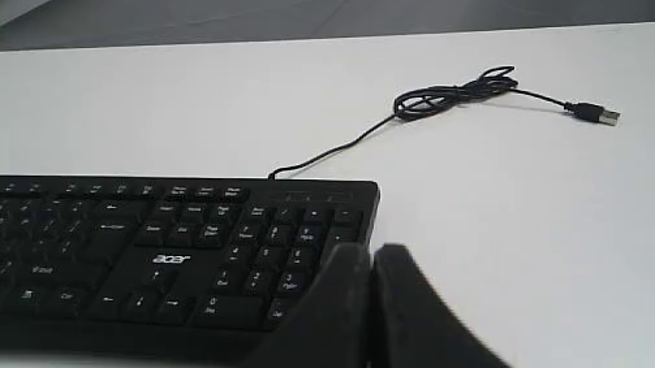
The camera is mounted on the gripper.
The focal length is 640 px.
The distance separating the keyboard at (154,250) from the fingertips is 30.1 centimeters.
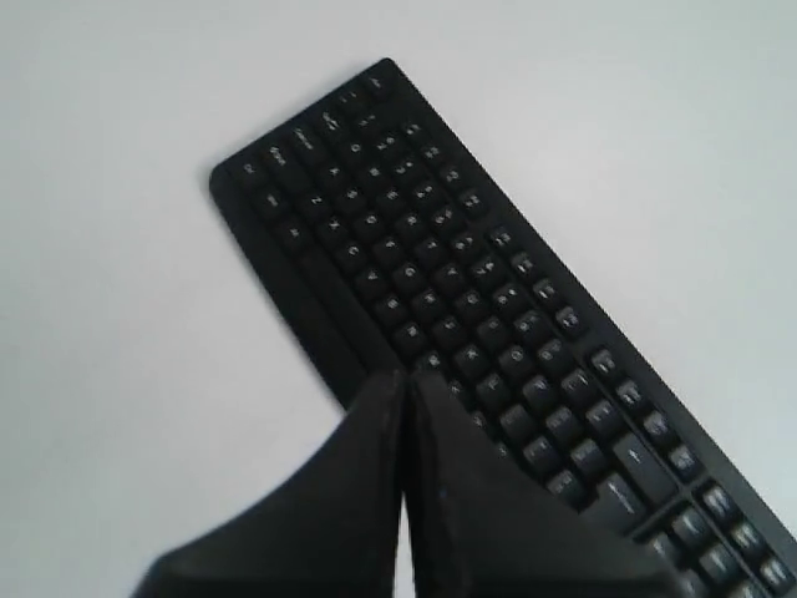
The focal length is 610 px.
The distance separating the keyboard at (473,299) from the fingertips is 22.0 centimeters.
